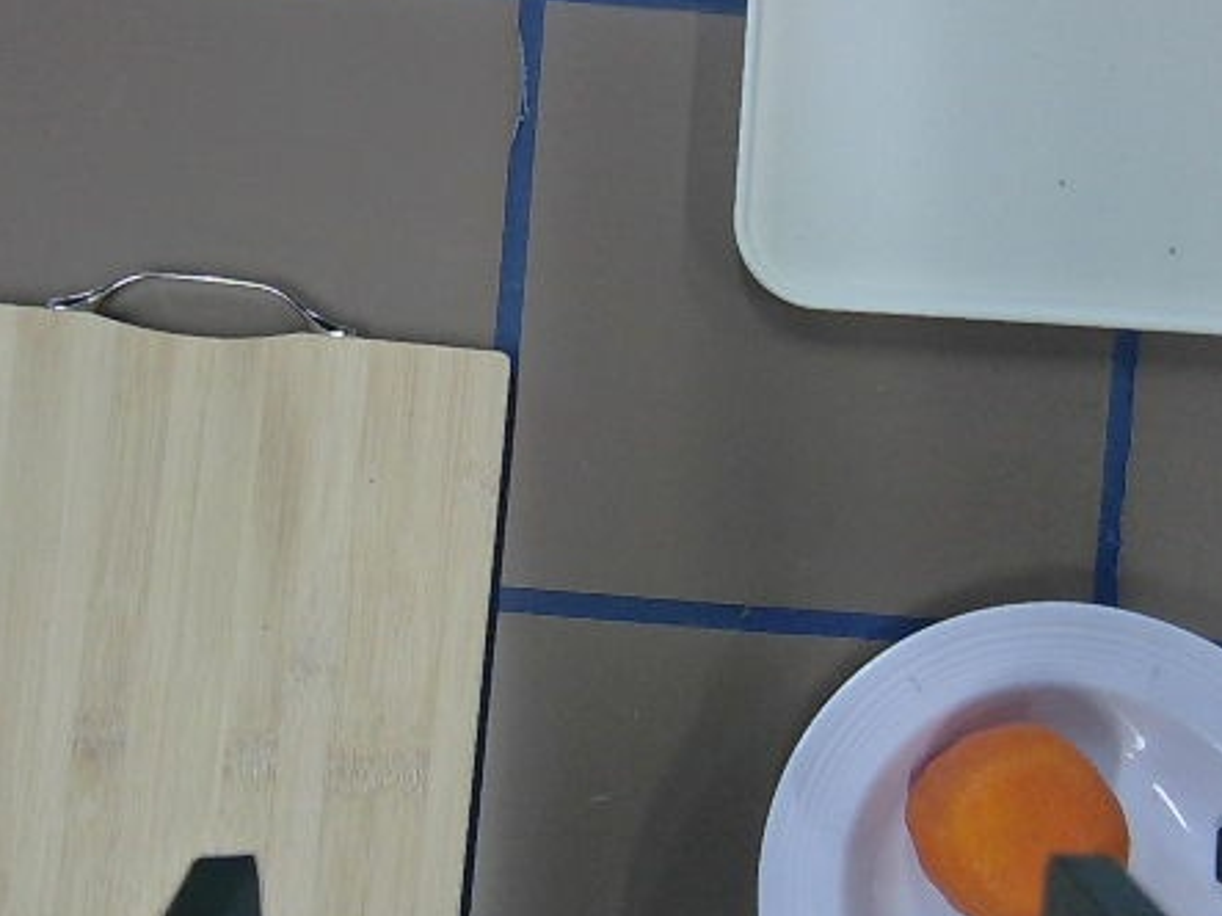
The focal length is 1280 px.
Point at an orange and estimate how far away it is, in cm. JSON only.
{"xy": [1008, 798], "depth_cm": 44.8}
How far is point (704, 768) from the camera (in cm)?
49.8
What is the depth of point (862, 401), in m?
0.499
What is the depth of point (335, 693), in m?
0.481
